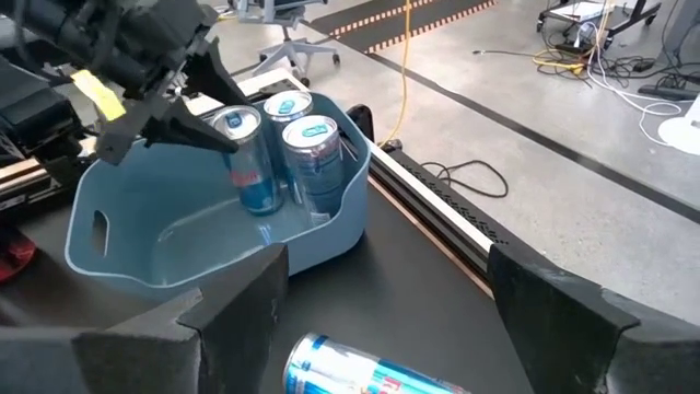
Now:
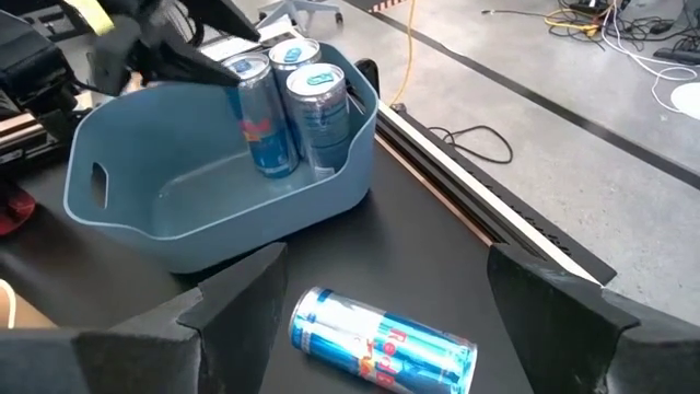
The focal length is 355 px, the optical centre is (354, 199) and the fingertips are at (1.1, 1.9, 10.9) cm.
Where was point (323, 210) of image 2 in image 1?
[318, 254]
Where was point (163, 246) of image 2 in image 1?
[160, 294]
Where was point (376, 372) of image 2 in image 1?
out of view
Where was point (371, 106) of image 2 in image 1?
[363, 155]
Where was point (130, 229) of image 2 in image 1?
[129, 278]
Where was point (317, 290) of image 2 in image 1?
[312, 337]
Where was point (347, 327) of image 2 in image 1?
[341, 375]
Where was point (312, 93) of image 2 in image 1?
[306, 145]
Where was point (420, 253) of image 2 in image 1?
[414, 296]
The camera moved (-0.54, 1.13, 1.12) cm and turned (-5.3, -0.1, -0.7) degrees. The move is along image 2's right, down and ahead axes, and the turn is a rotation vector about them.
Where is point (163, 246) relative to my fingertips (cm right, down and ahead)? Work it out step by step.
Same point in image 1: (160, 294)
Lens distortion: small
Corrected for the turn = (160, 294) rotated by (5.3, 0.1, 0.7) degrees = (164, 257)
Parallax in y = 257 - 246 = 11 px
Pixels from centre = 257 - 199 = 58 px
Depth = (focal length * move down - pixels from centre * move ahead) / parallax = (355 * 1.13 - 58 * 1.12) / 11 = (401.15 - 64.96) / 11 = 336.19 / 11 = 30.6 cm
Right of the camera: about -16.7 cm
Down from the camera: about 4.1 cm
Offset = (right, down, depth) - fingertips = (-16.7, 4.1, 30.6) - (1.1, 1.9, 10.9) = (-17.8, 2.2, 19.7) cm
Is that point where the fingertips would close? no
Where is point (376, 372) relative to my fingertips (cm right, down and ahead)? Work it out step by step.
Same point in image 1: out of view, so can't triangulate
Depth: about 25.4 cm
Right of the camera = (x - centre x) * depth / focal length = (376 - 354) * 25.4 / 355 = 1.6 cm
Down from the camera = (y - centre y) * depth / focal length = (372 - 199) * 25.4 / 355 = 12.4 cm
Offset = (right, down, depth) - fingertips = (1.6, 12.4, 25.4) - (1.1, 1.9, 10.9) = (0.5, 10.5, 14.5) cm
Is that point where the fingertips would close? no
